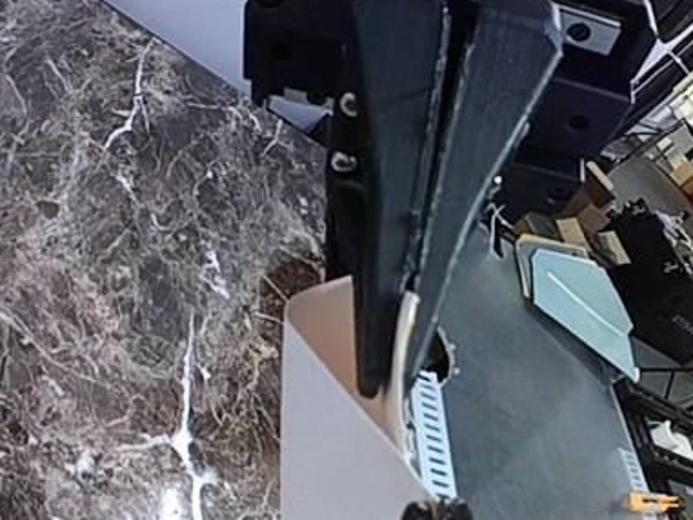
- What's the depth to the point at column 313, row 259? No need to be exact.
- The camera is 57 cm from the point at column 313, row 259.
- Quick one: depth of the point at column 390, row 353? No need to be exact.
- It's 11 cm away.
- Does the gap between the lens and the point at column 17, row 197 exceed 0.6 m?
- Nope
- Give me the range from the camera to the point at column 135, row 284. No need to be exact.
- 41 cm or so.
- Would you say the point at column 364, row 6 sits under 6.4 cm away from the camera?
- Nope
